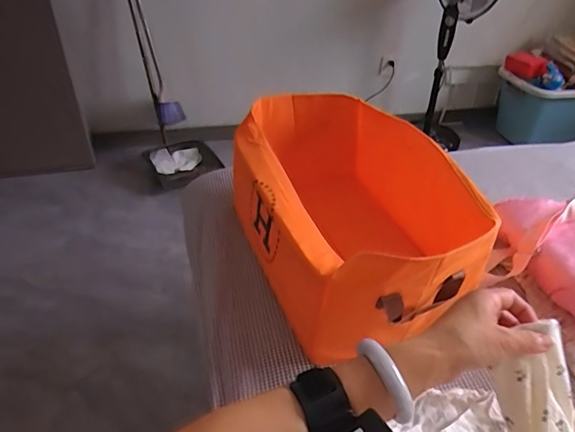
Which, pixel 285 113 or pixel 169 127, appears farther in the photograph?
pixel 169 127

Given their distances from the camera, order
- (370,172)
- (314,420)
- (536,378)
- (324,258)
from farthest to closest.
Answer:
(370,172), (324,258), (536,378), (314,420)

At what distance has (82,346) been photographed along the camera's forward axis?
1145 millimetres

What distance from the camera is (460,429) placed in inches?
20.81

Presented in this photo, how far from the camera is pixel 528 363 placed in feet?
1.304

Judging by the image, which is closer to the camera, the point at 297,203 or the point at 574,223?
the point at 297,203

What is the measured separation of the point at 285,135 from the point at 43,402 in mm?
824

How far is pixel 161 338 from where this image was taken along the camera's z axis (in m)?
1.225

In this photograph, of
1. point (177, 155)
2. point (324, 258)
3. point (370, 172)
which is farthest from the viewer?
point (177, 155)

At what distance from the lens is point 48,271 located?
4.317ft

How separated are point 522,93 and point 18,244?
2058 mm

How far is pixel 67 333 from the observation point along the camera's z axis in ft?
3.819

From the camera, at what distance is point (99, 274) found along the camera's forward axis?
1361 millimetres

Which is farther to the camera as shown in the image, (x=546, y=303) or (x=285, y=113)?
(x=285, y=113)

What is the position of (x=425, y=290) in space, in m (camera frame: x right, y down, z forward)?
(0.174, 0.093, 0.563)

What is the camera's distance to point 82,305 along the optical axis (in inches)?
49.22

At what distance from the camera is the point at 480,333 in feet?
1.233

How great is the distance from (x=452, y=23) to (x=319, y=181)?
54.27 inches

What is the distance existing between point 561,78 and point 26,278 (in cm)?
209.1

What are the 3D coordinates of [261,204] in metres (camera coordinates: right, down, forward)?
(-0.041, -0.019, 0.731)

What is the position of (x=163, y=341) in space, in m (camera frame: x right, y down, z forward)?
(-0.319, 0.326, 1.218)

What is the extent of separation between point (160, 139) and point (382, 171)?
4.095 feet

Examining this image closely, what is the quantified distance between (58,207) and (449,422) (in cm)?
140.1
